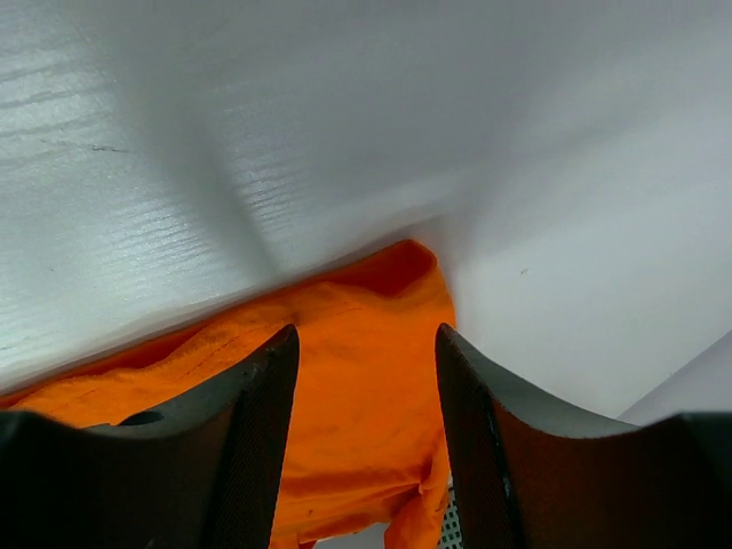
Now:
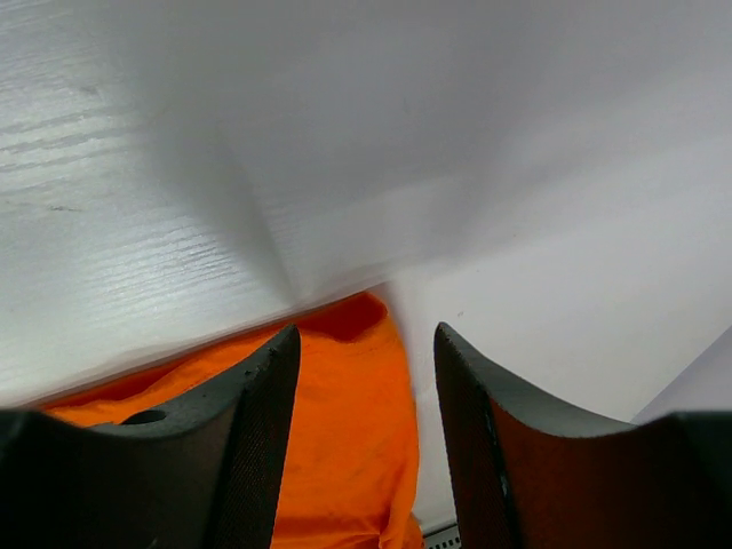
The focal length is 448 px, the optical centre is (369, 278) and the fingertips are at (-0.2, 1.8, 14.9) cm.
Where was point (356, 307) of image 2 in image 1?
[402, 255]
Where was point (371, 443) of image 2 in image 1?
[412, 402]
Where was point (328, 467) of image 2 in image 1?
[367, 426]
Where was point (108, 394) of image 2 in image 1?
[129, 361]
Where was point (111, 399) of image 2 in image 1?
[132, 367]
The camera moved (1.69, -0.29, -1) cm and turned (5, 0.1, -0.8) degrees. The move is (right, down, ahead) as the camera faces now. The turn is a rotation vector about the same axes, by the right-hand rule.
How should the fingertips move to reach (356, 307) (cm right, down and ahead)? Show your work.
Match in image 1: (402, 255)
Lens distortion: small
Corrected for the turn = (402, 255) rotated by (-5, -0.1, 0.8) degrees = (401, 295)
Shift in x = 401 - 356 = 45 px
Pixels from centre = 401 - 369 = 32 px
Depth = (focal length * move right - pixels from centre * move ahead) / shift = (448 * 1.69 - 32 * (-1)) / 45 = (757.12 - (-32)) / 45 = 789.12 / 45 = 17.5 cm
Right of the camera = (x - centre x) * depth / focal length = (356 - 369) * 17.5 / 448 = -0.5 cm
Down from the camera = (y - centre y) * depth / focal length = (307 - 278) * 17.5 / 448 = 1.1 cm
From the fingertips = (right, down, depth) - fingertips = (-0.5, 1.1, 17.5) - (-0.2, 1.8, 14.9) = (-0.3, -0.7, 2.6) cm
If I closed now, would that point be between the fingertips? no
